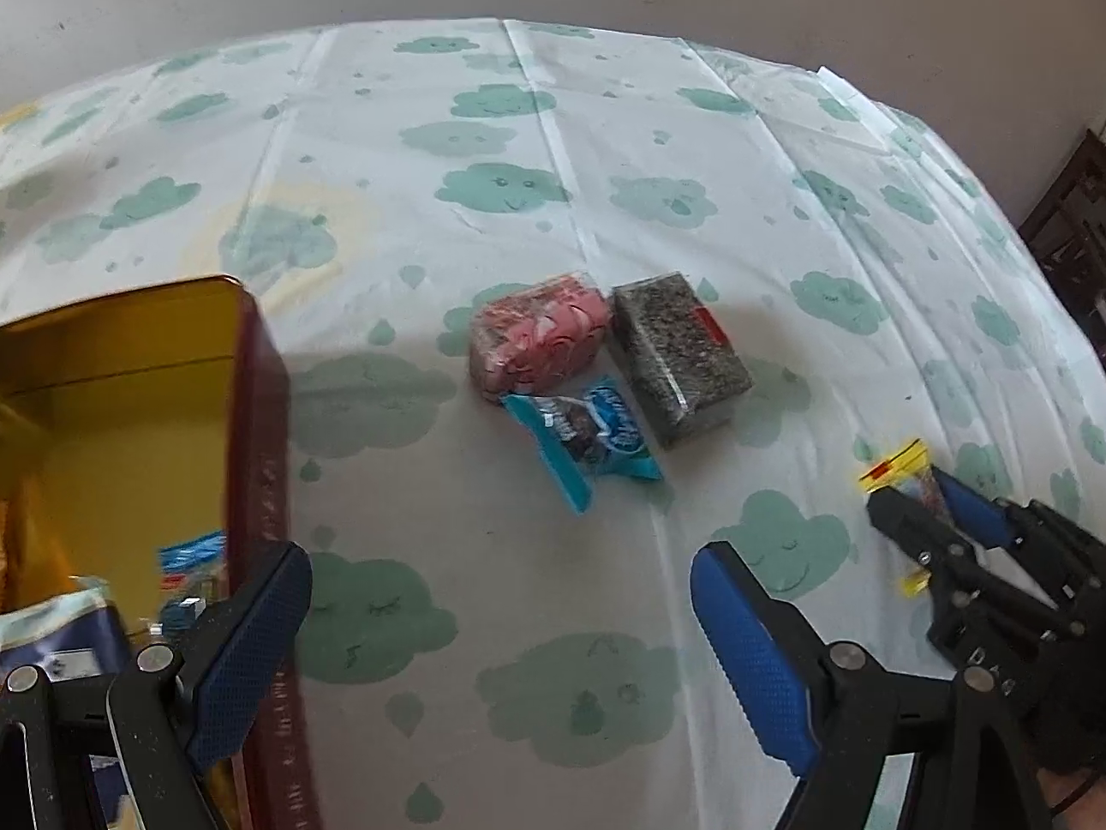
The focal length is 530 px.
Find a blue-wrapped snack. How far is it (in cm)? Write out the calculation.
Location: (588, 434)
Opposite edges: (542, 456), (632, 414)
Size in the image = sqrt((632 - 542)^2 + (456 - 414)^2) = 99 px
Physical size: about 3.4 cm
Distance from the camera = focal length * physical size / size in the image = 530 * 3.4 / 99 = 18.2 cm
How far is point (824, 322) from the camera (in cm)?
23.2
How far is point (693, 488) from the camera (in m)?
0.184
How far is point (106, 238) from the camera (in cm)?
23.0
